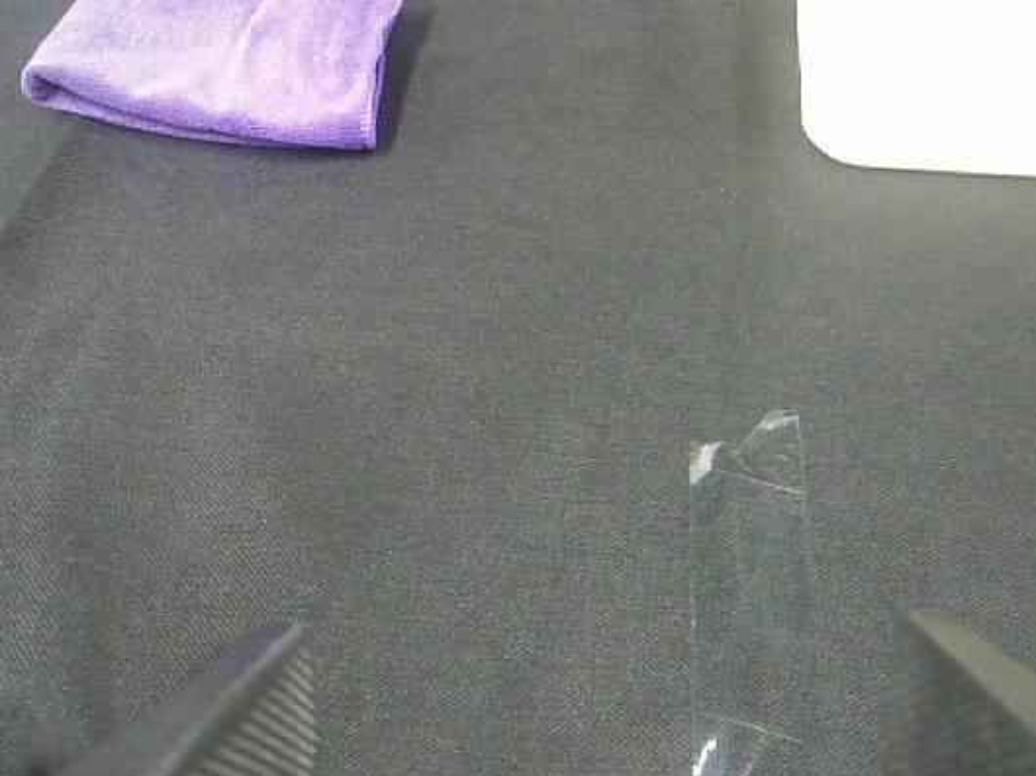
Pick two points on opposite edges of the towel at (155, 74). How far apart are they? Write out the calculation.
True size ≈ 17.3 cm
Edge pixels: (22, 74), (382, 74)
Size in pixels = 382 - 22 = 360 px
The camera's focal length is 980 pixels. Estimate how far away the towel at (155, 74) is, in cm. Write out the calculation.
Depth = focal length * true size / size in pixels = 980 * 17.3 / 360 = 47.1 cm
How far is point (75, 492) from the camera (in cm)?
37.3
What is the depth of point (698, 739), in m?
0.328
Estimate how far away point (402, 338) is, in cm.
41.7
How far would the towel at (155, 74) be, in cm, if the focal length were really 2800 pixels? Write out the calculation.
Depth = focal length * true size / size in pixels = 2800 * 17.3 / 360 = 134.6 cm
